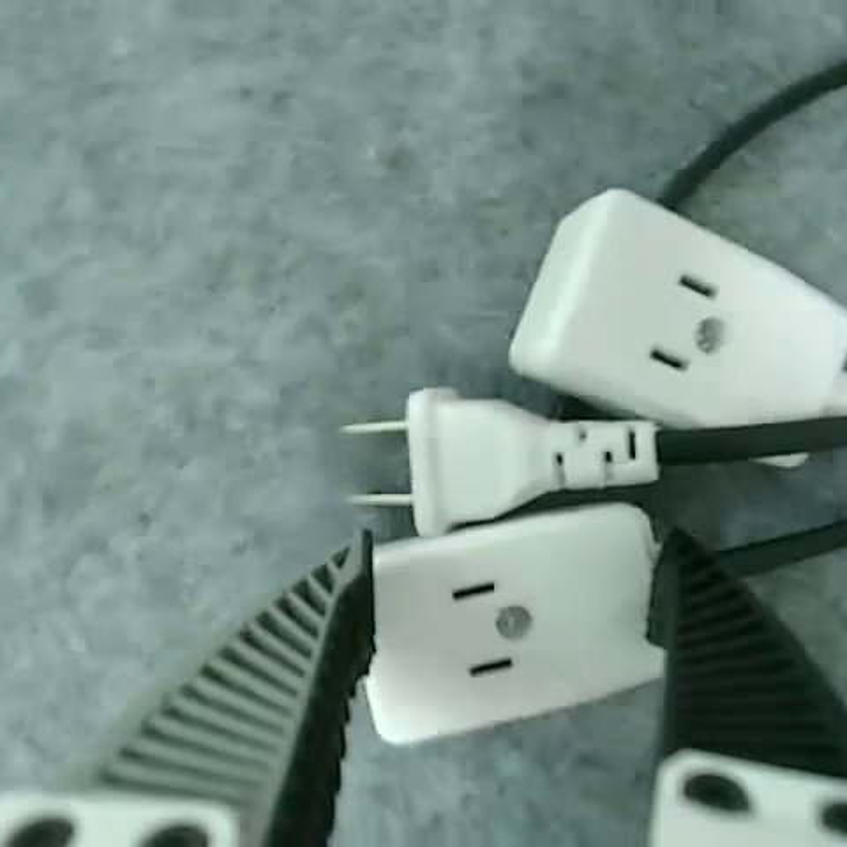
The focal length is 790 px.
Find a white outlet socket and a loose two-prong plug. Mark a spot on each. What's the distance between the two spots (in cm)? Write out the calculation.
White outlet socket: pixel (502, 643), depth: about 12.3 cm
Loose two-prong plug: pixel (484, 459), depth: about 12.6 cm
Difference across the image: about 2.8 cm
Depth difference = 12.6 - 12.3 = 0.3 cm
Straight-line distance = sqrt(difference across the image^2 + depth difference^2) = sqrt(2.8^2 + 0.3^2) = 2.8 cm
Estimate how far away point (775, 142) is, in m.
0.148
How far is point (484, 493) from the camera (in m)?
0.126
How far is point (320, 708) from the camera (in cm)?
9.2
